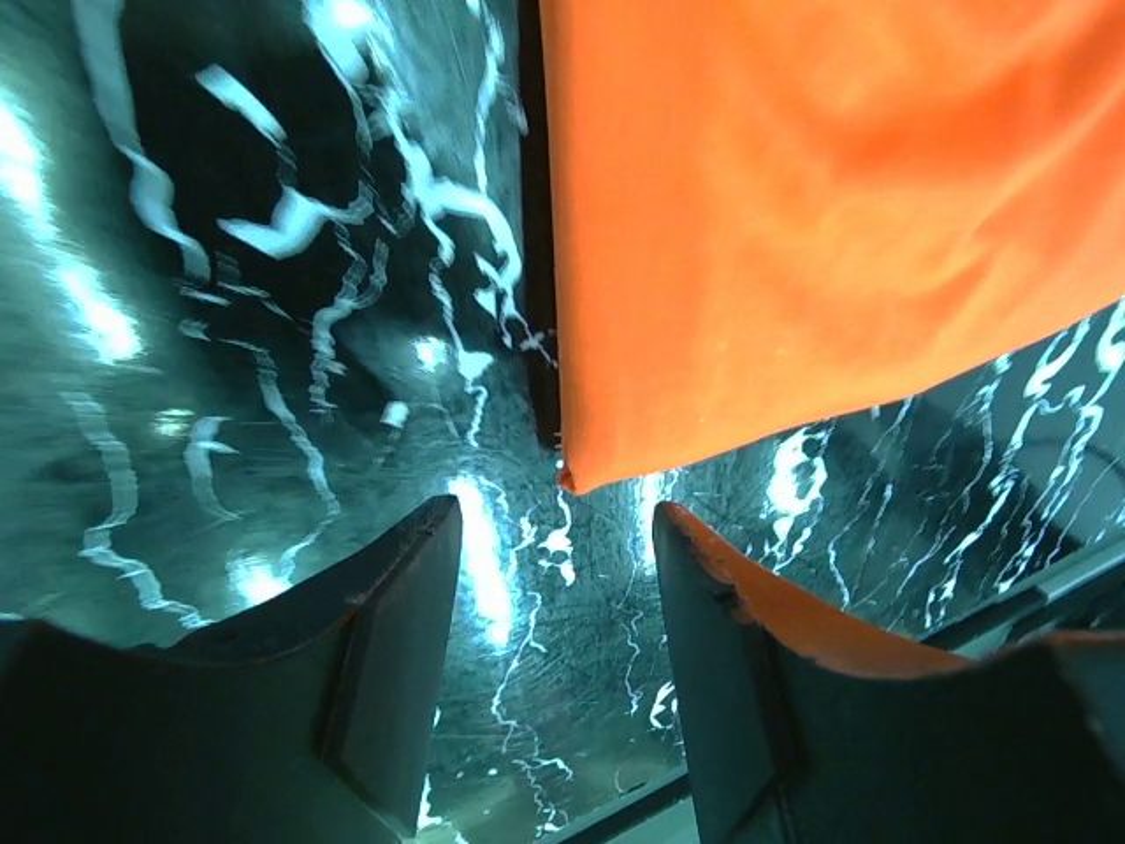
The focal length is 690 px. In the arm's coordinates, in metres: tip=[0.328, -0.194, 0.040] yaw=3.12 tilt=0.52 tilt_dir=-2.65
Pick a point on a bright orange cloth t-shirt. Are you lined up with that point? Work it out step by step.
Bright orange cloth t-shirt: at (827, 203)
Going straight down, the gripper lands at: (500, 438)
Error right in the image ≈ 0.068 m
Error up in the image ≈ 0.057 m
Image right, in the arm's axes = (cos(yaw), sin(yaw)) = (cos(3.12), sin(3.12)) = (-1.000, 0.022)
Image up, in the arm's axes = (-sin(yaw), cos(yaw)) = (-0.022, -1.000)
Move = error right × image right + error up × image up = 0.068 × (-1.000, 0.022) + 0.057 × (-0.022, -1.000) = (-0.069, -0.056) m
Target = tip + move = (0.328, -0.194) + (-0.069, -0.056) = (0.259, -0.250) m
Distance to move = √((-0.069)² + (-0.056)²) = 0.089 m
Lined up (within 0.02 m)? 0.089 ≥ 0.02, so no
